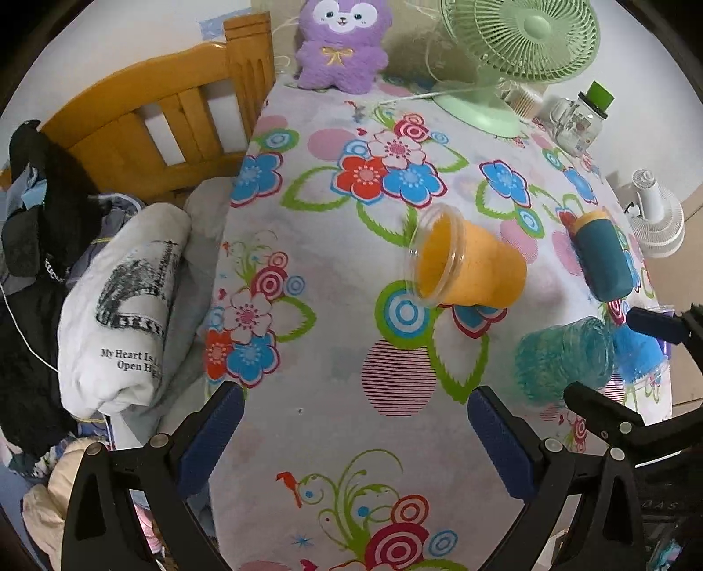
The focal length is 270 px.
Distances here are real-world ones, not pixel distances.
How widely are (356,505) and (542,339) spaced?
0.615 feet

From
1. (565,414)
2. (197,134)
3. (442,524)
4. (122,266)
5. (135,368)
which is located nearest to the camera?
(442,524)

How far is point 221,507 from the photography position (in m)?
0.146

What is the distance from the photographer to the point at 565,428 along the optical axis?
18.6 cm

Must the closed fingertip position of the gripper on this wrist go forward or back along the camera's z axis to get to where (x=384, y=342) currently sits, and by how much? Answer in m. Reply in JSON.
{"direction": "forward", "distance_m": 0.072}

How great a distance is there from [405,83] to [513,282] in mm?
426

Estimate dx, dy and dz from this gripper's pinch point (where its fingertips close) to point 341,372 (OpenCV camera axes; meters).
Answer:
(-0.009, 0.014, 0.062)

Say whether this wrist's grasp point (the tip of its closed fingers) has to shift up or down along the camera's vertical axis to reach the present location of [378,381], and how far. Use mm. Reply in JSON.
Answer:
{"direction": "down", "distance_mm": 21}

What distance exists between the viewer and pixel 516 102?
345 millimetres

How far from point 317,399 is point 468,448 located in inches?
4.95

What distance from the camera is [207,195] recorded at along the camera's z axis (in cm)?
42.3

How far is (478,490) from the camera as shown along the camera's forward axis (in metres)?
0.166

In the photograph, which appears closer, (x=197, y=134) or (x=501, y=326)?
(x=501, y=326)

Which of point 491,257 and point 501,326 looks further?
point 501,326

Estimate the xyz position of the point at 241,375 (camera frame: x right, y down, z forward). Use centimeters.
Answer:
(-8.4, 5.2, 18.5)

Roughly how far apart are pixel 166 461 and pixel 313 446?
5.19 inches

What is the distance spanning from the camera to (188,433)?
0.069 metres

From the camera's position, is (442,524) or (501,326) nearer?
(442,524)

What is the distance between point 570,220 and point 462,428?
1.070 feet

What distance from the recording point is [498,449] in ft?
0.257

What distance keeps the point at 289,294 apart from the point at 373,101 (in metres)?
0.329

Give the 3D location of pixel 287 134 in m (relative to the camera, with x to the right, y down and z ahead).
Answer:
(-0.082, -0.211, 0.277)

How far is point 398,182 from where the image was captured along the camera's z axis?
0.854ft

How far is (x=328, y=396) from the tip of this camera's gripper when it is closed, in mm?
66

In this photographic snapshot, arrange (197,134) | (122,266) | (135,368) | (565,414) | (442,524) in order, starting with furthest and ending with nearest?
(197,134), (122,266), (135,368), (565,414), (442,524)

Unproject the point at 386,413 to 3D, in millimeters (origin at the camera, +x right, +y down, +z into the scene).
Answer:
(24, 79, 185)

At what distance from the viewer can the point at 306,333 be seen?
20.0cm
